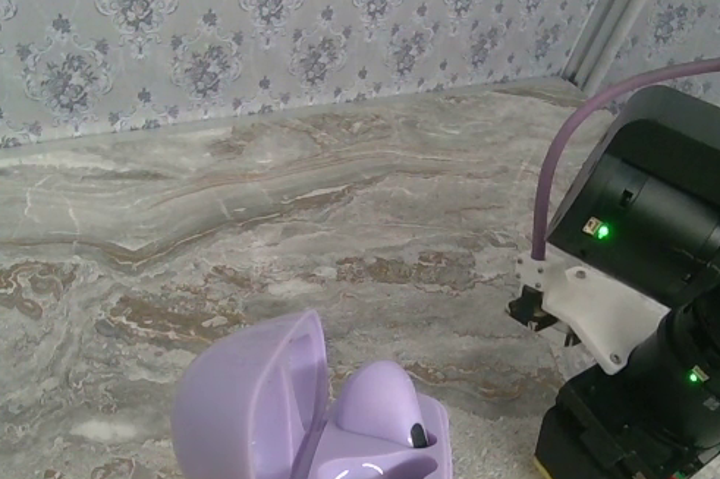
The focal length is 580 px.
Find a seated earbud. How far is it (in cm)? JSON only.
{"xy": [377, 405], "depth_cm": 8.6}
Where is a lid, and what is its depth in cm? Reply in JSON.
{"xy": [251, 405], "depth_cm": 6.6}
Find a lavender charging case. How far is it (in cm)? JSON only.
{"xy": [267, 453], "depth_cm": 7.1}
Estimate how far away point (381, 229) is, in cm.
47.5
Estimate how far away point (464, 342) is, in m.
0.414
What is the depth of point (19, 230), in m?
0.390
